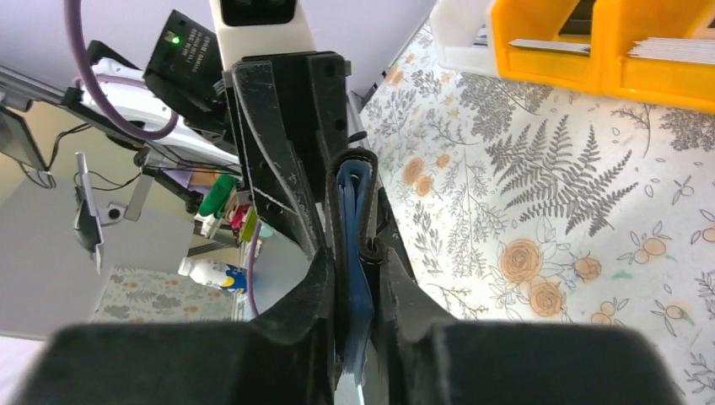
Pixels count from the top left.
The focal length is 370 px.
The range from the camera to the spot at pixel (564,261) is two hundred eighty-seven millimetres.
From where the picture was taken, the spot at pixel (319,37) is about seven hundred four millimetres away.
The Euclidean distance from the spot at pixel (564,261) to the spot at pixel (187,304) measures two thousand four hundred one millimetres.
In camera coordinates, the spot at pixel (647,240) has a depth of two hundred forty-five millimetres.
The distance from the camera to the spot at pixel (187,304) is two thousand two hundred sixty-two millimetres.
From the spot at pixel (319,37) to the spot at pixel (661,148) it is six hundred seven millimetres.
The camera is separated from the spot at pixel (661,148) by two hundred fifty-eight millimetres.
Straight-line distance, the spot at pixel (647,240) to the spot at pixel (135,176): nine hundred twenty-seven millimetres.
